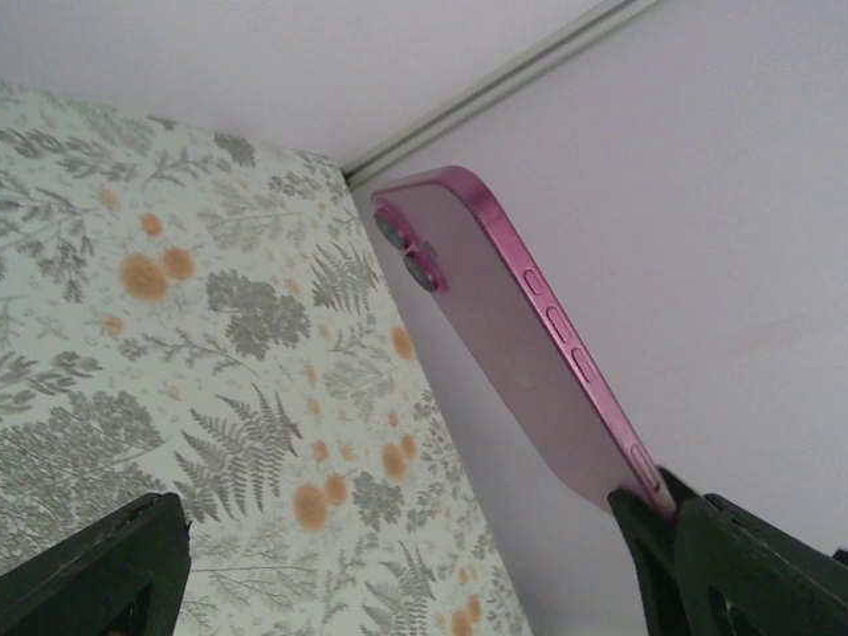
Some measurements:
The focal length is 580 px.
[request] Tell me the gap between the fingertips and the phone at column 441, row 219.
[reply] 8 cm
